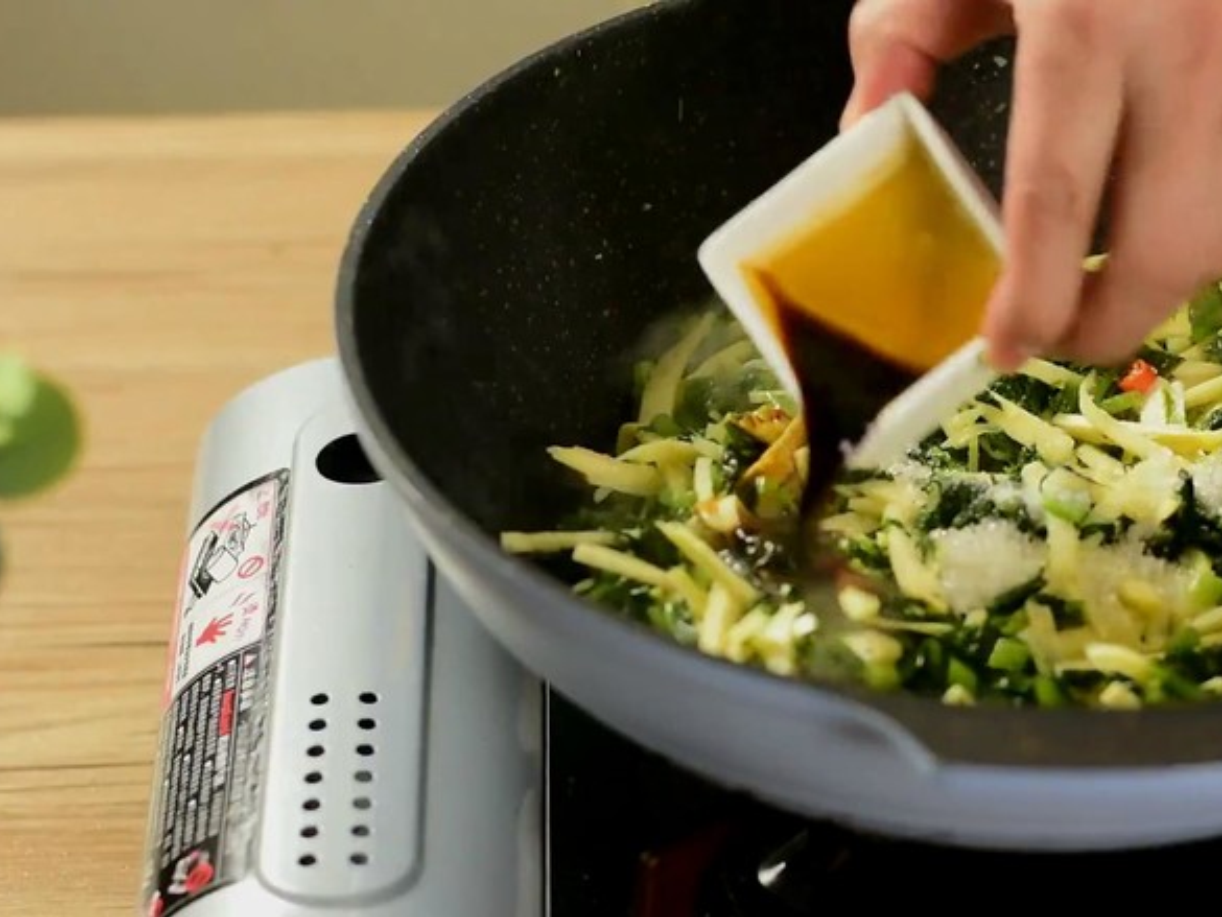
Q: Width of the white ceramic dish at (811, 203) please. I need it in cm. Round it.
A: 7 cm
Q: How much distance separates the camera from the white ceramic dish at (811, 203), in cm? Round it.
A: 57 cm
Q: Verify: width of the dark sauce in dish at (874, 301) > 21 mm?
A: yes
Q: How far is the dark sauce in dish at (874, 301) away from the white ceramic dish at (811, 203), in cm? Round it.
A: 3 cm
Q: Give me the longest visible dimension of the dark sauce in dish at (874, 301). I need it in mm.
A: 85 mm
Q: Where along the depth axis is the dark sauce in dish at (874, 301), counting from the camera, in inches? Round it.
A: 23 in
